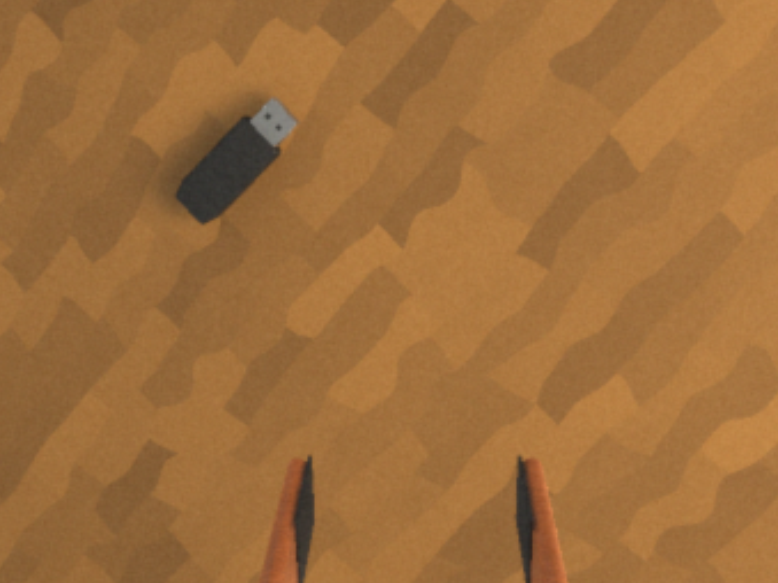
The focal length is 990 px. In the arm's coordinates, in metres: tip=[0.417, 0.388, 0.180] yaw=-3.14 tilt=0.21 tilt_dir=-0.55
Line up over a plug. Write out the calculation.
Plug: at (235, 161)
Spot straight below the gripper: (516, 250)
Gap right in the picture ≈ -0.095 m
Gap up in the picture ≈ 0.029 m
Picture right, in the arm's axes = (cos(yaw), sin(yaw)) = (cos(-3.14), sin(-3.14)) = (-1.000, -0.002)
Picture up, in the arm's axes = (-sin(yaw), cos(yaw)) = (0.002, -1.000)
Move = gap right × picture right + gap up × picture up = -0.095 × (-1.000, -0.002) + 0.029 × (0.002, -1.000) = (0.095, -0.029) m
Target = tip + move = (0.417, 0.388) + (0.095, -0.029) = (0.512, 0.359) m
Length of the move = √(0.095² + (-0.029)²) = 0.099 m
Lined up before moving (within 0.02 m)? 0.099 ≥ 0.02, so no
